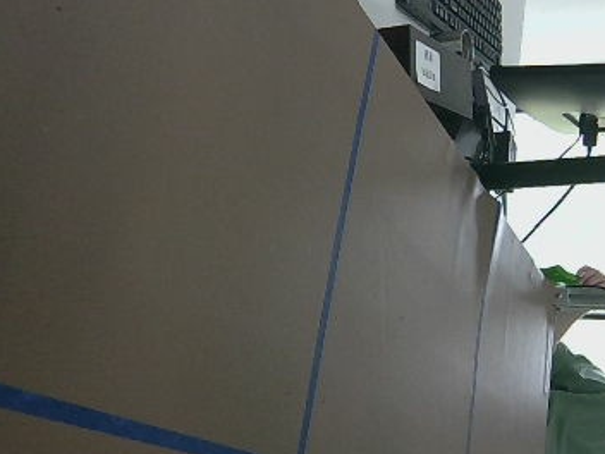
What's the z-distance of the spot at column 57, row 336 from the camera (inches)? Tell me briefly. Measured from the camera, the spot at column 57, row 336 is 15.8in away.
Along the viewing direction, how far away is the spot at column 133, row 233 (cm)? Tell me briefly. Along the camera's viewing axis, the spot at column 133, row 233 is 44.8cm out.
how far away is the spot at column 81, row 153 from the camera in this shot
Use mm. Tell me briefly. The spot at column 81, row 153 has a depth from the camera of 416mm.
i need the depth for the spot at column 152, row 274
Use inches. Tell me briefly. The camera is separated from the spot at column 152, row 274 by 18.2in.
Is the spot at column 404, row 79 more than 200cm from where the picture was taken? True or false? False
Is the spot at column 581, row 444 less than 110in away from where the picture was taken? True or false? True
